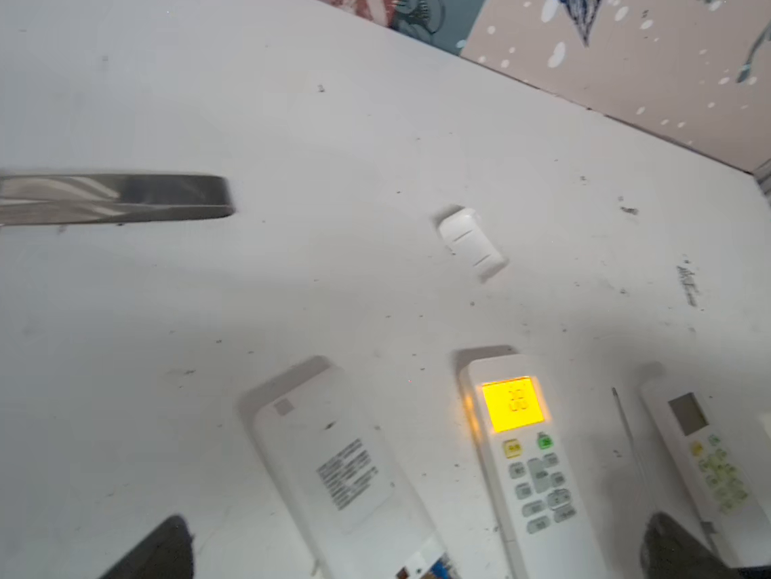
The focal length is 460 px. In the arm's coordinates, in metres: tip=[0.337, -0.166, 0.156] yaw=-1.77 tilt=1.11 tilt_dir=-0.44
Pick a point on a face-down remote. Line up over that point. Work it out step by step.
Face-down remote: pixel (351, 495)
Where the gripper would land: (265, 575)
Offset right in the picture ≈ 0.032 m
Offset up in the picture ≈ 0.030 m
Picture right, in the arm's axes = (cos(yaw), sin(yaw)) = (cos(-1.77), sin(-1.77)) = (-0.198, -0.980)
Picture up, in the arm's axes = (-sin(yaw), cos(yaw)) = (0.980, -0.198)
Move = offset right * picture right + offset up * picture up = 0.032 * (-0.198, -0.980) + 0.030 * (0.980, -0.198) = (0.023, -0.037) m
Target = tip + move = (0.337, -0.166) + (0.023, -0.037) = (0.360, -0.203) m
Length of the move = sqrt(0.023^2 + (-0.037)^2) = 0.044 m
Lined up to begin with (within 0.02 m)? 0.044 >= 0.02, so no
